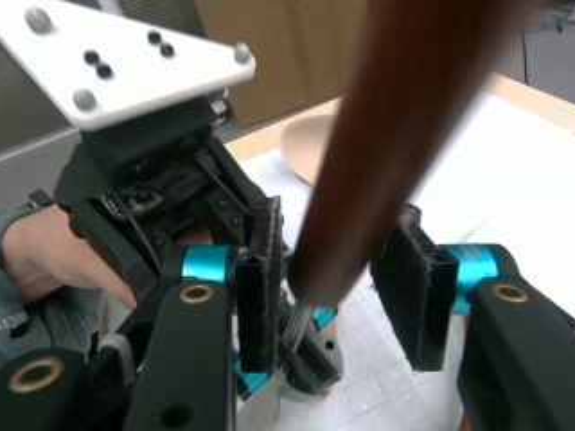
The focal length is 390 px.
What depth would a depth sensor at the camera report for the point at (353, 22)? Report lengths in cm. Answer in JSON. Answer: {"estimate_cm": 177.0}
What's the range from the camera to the point at (315, 51)? Report lengths in cm. Answer in JSON. Answer: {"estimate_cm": 180.2}
camera to the point at (200, 219) distance pls
Report lengths in cm. Answer in JSON. Answer: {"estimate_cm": 18.7}
Which one is less deep in the scene, the point at (405, 273) or the point at (40, 130)? Answer in JSON. Answer: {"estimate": "point at (405, 273)"}
Taking depth into account, what's the distance between the point at (200, 219) and the point at (353, 22)? Report lengths in cm. Answer in JSON. Answer: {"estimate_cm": 184.4}
